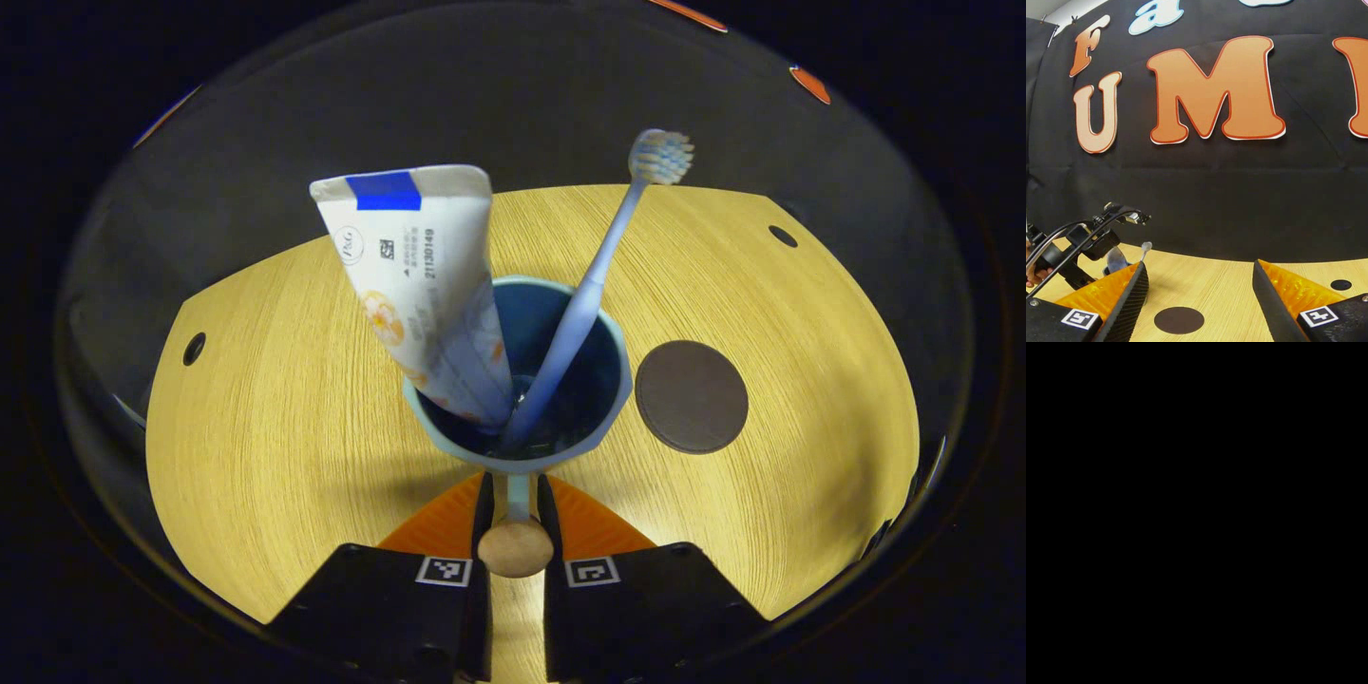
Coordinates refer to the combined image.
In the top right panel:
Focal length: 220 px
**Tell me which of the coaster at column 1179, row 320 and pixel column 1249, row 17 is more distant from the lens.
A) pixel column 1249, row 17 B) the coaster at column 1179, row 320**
A)

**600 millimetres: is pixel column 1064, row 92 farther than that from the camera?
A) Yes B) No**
A)

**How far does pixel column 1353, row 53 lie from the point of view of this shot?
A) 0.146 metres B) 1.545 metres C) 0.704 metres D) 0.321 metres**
D)

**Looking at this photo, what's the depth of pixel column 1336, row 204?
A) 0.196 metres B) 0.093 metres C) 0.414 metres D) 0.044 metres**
C)

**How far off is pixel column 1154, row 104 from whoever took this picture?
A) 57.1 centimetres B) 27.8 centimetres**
A)

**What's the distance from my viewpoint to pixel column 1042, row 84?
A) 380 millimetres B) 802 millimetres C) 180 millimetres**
B)

